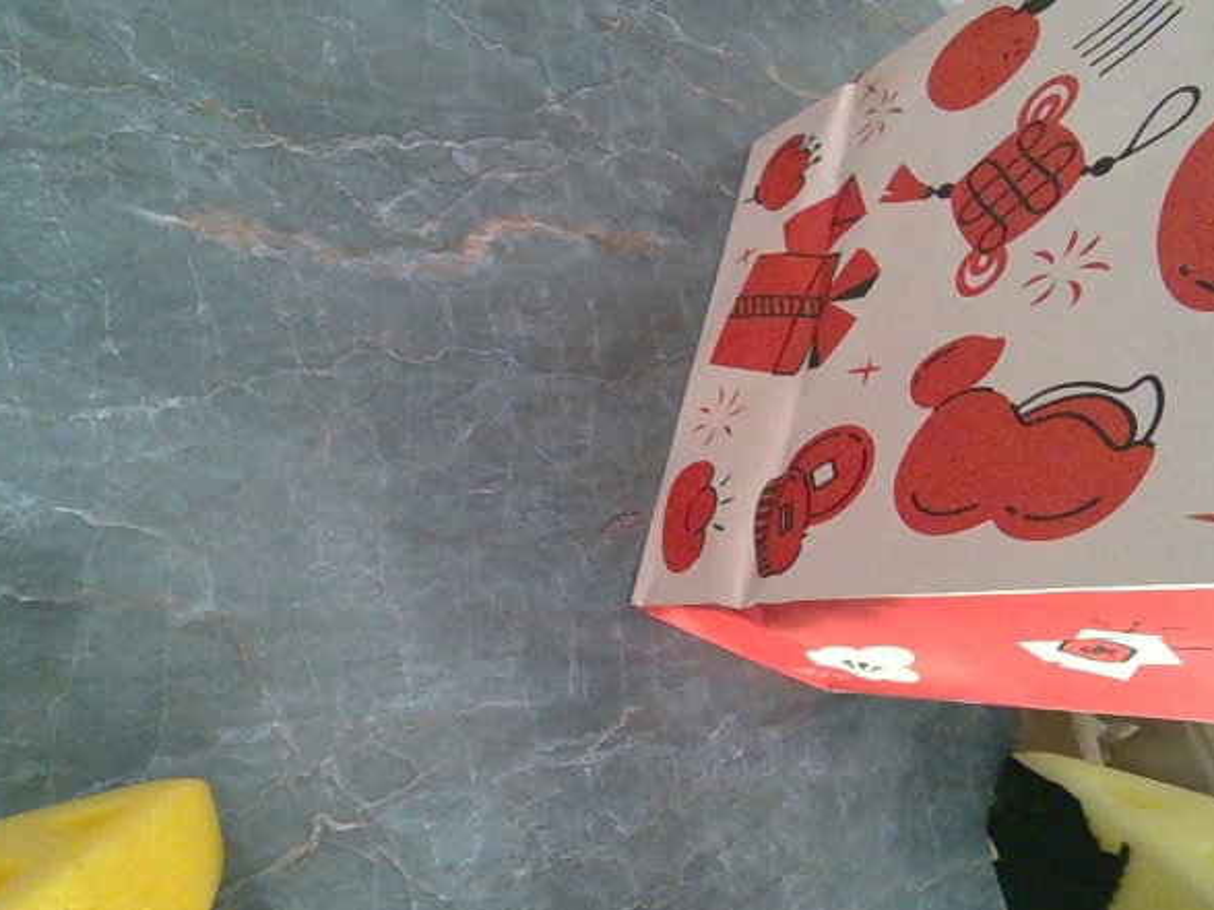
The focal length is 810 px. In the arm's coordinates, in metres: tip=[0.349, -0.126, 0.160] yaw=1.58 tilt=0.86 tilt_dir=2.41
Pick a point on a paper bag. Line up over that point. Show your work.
Paper bag: at (973, 310)
Where the gripper would land: (254, 700)
Error right in the image: about 0.151 m
Error up in the image: about 0.102 m
Image right, in the arm's axes = (cos(yaw), sin(yaw)) = (cos(1.58), sin(1.58)) = (-0.009, 1.000)
Image up, in the arm's axes = (-sin(yaw), cos(yaw)) = (-1.000, -0.009)
Move = error right * image right + error up * image up = 0.151 * (-0.009, 1.000) + 0.102 * (-1.000, -0.009) = (-0.103, 0.150) m
New position = tip + move = (0.349, -0.126) + (-0.103, 0.150) = (0.246, 0.024) m
Length of the move = sqrt((-0.103)^2 + 0.150^2) = 0.182 m
Already lined up (within 0.02 m)? 0.182 >= 0.02, so no
